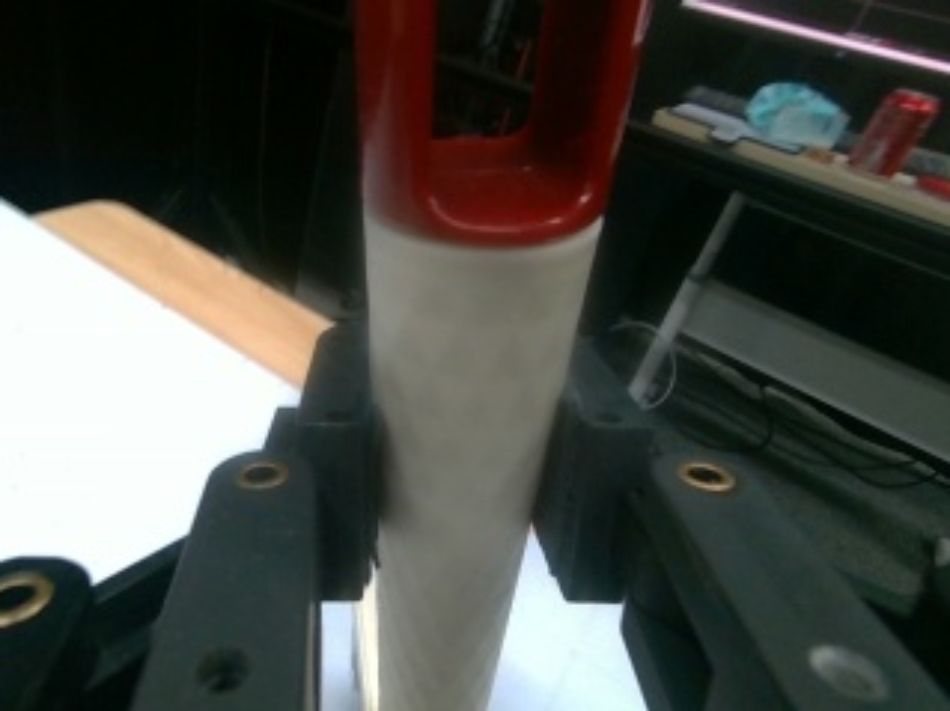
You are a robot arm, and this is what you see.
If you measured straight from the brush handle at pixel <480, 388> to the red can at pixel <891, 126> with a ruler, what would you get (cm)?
109.3 cm
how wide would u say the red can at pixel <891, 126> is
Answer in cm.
6.6 cm
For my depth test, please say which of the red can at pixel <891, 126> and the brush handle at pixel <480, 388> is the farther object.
the red can
